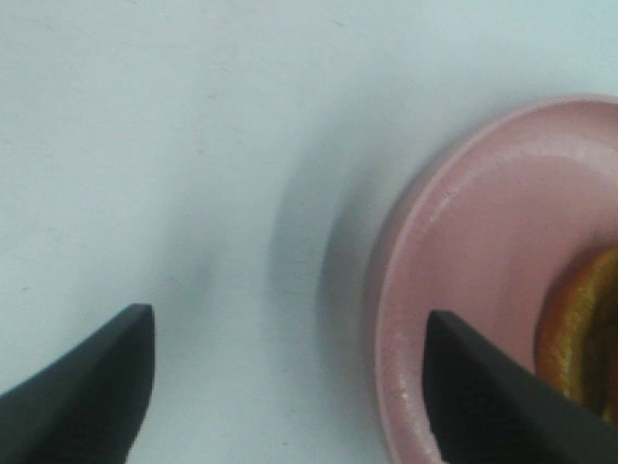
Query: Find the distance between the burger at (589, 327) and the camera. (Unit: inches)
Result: It's roughly 9.1 inches from the lens.
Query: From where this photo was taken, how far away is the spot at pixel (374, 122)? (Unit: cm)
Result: Depth: 22.7 centimetres.
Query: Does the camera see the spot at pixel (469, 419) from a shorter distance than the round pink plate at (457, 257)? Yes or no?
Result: Yes.
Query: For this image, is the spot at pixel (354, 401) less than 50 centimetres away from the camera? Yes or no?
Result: Yes.
